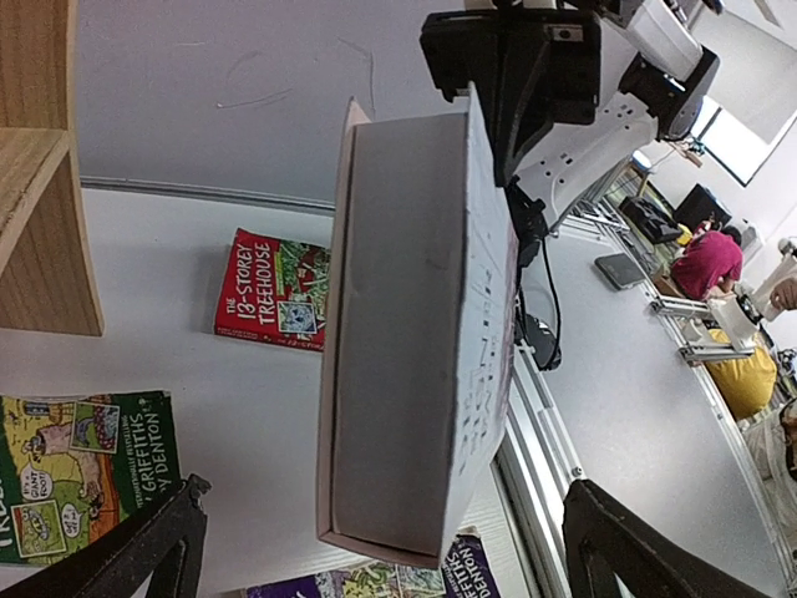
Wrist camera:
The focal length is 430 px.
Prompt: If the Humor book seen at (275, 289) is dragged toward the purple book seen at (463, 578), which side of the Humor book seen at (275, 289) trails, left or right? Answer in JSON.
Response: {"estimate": "left"}

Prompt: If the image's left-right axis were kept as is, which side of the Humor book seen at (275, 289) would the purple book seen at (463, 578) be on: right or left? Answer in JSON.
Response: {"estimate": "right"}

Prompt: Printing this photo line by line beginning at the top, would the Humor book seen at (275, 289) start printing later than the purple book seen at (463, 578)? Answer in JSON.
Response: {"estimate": "no"}

